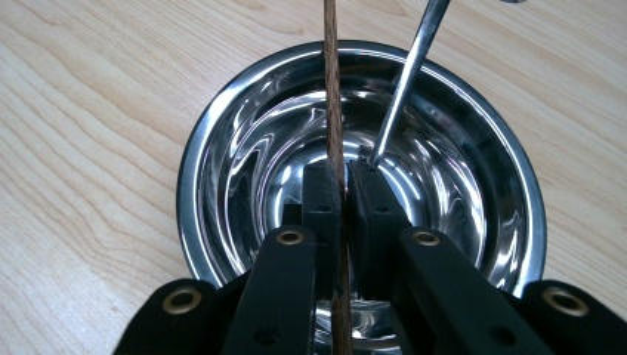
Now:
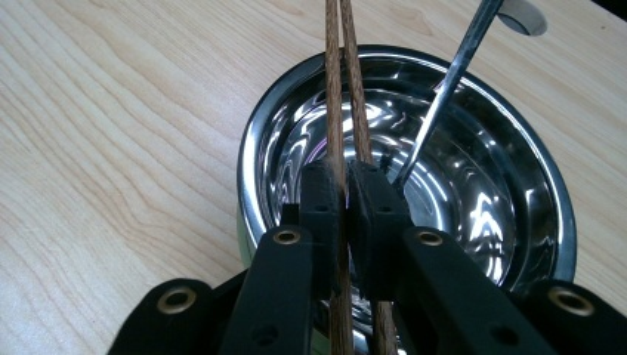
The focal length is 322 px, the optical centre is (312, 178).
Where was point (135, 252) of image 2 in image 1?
[101, 277]
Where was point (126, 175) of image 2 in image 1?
[88, 199]
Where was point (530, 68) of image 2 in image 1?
[514, 40]
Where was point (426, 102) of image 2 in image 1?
[388, 96]
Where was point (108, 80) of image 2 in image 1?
[65, 102]
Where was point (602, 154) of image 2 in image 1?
[595, 127]
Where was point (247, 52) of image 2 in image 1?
[207, 56]
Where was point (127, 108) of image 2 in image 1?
[86, 130]
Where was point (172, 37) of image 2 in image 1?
[128, 49]
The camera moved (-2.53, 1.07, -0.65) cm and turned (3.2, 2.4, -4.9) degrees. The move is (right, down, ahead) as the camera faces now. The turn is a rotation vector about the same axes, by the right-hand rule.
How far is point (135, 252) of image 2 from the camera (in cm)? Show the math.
In image 1: (101, 277)
Lens distortion: small
Without the rotation = (101, 277) rotated by (-3.2, -2.4, 4.9) degrees = (68, 280)
Parallax in x = 68 - 135 = -67 px
Pixels from centre = 68 - 312 = -244 px
Depth = (focal length × move right - pixels from centre × move ahead) / parallax = (322 × (-2.53) - (-244) × (-0.65)) / (-67) = (-814.66 - 158.6) / (-67) = -973.26 / (-67) = 14.5 cm
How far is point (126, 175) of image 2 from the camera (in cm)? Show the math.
In image 1: (88, 199)
Lens distortion: small
Without the rotation = (88, 199) rotated by (-3.2, -2.4, 4.9) degrees = (65, 198)
Parallax in x = 65 - 126 = -61 px
Pixels from centre = 65 - 312 = -247 px
Depth = (focal length × move right - pixels from centre × move ahead) / parallax = (322 × (-2.53) - (-247) × (-0.65)) / (-61) = (-814.66 - 160.55) / (-61) = -975.21 / (-61) = 16.0 cm
